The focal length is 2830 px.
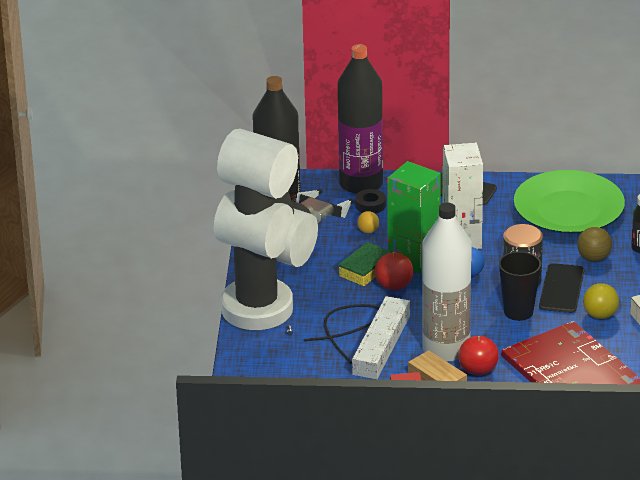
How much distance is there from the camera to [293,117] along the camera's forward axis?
5.422 metres

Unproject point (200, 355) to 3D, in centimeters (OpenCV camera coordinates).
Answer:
(-27.2, 26.3, 643.2)

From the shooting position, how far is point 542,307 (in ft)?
17.363

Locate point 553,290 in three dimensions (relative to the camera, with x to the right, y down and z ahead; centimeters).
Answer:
(44.0, 9.5, 533.4)

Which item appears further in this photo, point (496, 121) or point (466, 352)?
point (496, 121)

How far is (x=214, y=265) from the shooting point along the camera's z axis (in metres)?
6.721

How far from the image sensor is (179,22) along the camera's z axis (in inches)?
301.54

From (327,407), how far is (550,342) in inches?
26.69

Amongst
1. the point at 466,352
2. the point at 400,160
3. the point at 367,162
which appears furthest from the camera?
the point at 400,160

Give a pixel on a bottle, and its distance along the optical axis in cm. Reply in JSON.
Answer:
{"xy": [360, 124], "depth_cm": 553.6}

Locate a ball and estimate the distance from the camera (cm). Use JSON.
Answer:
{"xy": [601, 301], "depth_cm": 522.7}

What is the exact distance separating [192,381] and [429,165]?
7.905 feet

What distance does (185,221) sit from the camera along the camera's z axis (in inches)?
270.69

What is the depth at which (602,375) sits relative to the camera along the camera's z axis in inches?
200.97

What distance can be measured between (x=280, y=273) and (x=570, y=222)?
585 mm

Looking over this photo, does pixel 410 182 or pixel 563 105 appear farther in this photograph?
pixel 563 105

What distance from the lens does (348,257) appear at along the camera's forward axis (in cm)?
539.9

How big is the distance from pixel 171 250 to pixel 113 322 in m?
0.311

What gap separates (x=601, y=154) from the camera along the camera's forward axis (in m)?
7.082
